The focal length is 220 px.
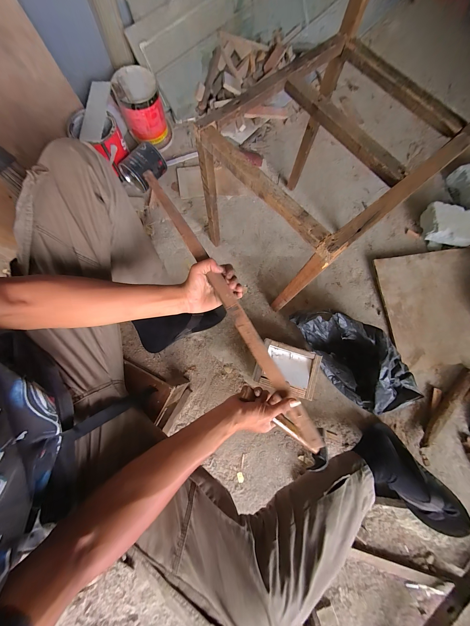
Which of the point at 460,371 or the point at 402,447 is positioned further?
the point at 460,371

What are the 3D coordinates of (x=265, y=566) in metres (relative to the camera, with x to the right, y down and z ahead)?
(0.047, 0.389, 0.343)

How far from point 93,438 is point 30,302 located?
226mm

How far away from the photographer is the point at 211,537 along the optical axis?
347 millimetres

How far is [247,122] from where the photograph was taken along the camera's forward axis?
910mm

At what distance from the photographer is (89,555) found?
0.870 feet

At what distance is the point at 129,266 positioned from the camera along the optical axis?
0.506 m

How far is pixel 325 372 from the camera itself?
26.72 inches

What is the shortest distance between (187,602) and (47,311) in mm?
455

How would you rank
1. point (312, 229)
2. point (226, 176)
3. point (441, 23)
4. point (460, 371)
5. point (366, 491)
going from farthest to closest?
point (441, 23) > point (226, 176) > point (460, 371) > point (366, 491) > point (312, 229)

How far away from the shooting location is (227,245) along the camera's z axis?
0.796 metres

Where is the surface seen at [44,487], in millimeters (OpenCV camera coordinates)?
(-254, 232, 299)

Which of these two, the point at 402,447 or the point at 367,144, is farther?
the point at 402,447

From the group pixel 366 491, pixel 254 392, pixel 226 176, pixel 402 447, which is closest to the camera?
pixel 254 392

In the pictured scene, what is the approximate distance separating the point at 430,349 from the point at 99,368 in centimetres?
92.5

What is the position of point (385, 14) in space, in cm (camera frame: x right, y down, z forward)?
(74.9, -149.0, 111.7)

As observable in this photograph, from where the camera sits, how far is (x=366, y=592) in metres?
0.606

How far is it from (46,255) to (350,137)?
1.845 feet

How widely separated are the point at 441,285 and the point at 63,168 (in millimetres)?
1071

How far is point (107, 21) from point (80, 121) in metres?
0.449

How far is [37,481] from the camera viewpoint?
0.935ft

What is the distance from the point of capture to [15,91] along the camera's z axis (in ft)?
2.050

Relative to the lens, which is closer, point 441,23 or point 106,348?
point 106,348
